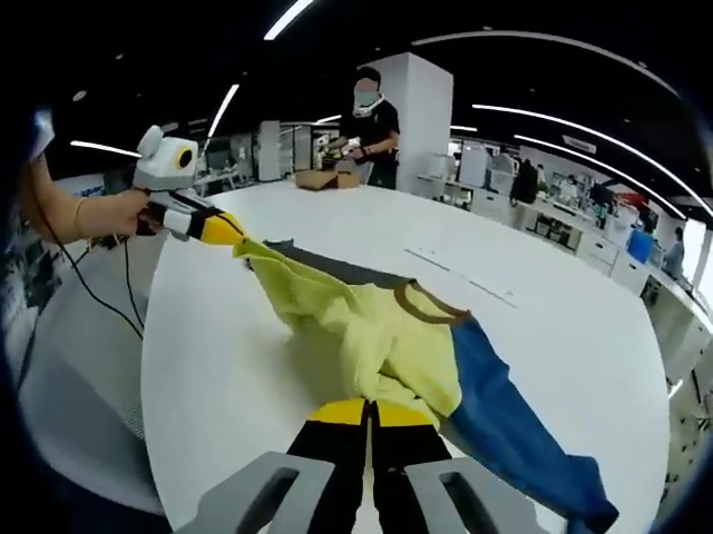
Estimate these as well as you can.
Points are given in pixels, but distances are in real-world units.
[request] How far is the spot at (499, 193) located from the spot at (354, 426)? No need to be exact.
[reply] 2.4 metres
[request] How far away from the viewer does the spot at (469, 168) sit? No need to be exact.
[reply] 2.0 metres
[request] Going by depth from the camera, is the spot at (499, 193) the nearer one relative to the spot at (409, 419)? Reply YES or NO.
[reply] NO
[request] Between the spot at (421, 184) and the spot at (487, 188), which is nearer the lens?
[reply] The spot at (487, 188)
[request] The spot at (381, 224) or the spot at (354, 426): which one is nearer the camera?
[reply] The spot at (354, 426)
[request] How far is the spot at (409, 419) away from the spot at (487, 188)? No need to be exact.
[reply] 2.5 metres
